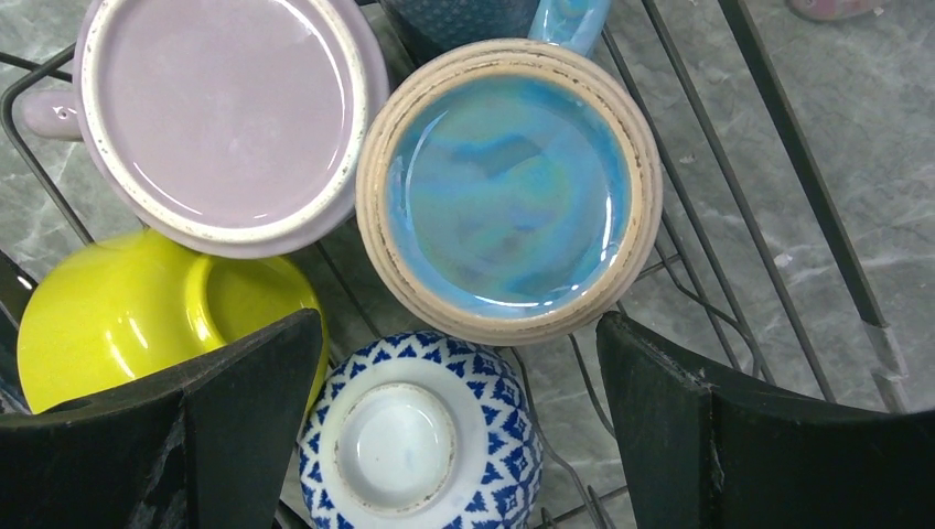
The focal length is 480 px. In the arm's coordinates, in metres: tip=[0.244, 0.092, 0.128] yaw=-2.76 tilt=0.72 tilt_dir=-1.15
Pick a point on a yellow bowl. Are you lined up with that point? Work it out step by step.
Yellow bowl: pixel (141, 303)
Spot straight below the gripper: (457, 322)
Error right in the picture ≈ -0.104 m
Error up in the picture ≈ 0.004 m
Picture right, in the arm's axes = (cos(yaw), sin(yaw)) = (cos(-2.76), sin(-2.76)) = (-0.928, -0.372)
Picture up, in the arm's axes = (-sin(yaw), cos(yaw)) = (0.372, -0.928)
Move = error right * picture right + error up * picture up = -0.104 * (-0.928, -0.372) + 0.004 * (0.372, -0.928) = (0.098, 0.035) m
Target = tip + move = (0.244, 0.092) + (0.098, 0.035) = (0.342, 0.127) m
Distance to move = sqrt(0.098^2 + 0.035^2) = 0.104 m
Lined up (within 0.02 m)? 0.104 >= 0.02, so no
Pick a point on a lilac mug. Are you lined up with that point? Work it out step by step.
Lilac mug: pixel (222, 104)
Spot straight below the gripper: (457, 322)
Error right in the picture ≈ -0.076 m
Error up in the picture ≈ 0.068 m
Picture right, in the arm's axes = (cos(yaw), sin(yaw)) = (cos(-2.76), sin(-2.76)) = (-0.928, -0.372)
Picture up, in the arm's axes = (-sin(yaw), cos(yaw)) = (0.372, -0.928)
Move = error right * picture right + error up * picture up = -0.076 * (-0.928, -0.372) + 0.068 * (0.372, -0.928) = (0.096, -0.035) m
Target = tip + move = (0.244, 0.092) + (0.096, -0.035) = (0.340, 0.057) m
Distance to move = sqrt(0.096^2 + (-0.035)^2) = 0.102 m
Lined up (within 0.02 m)? 0.102 >= 0.02, so no
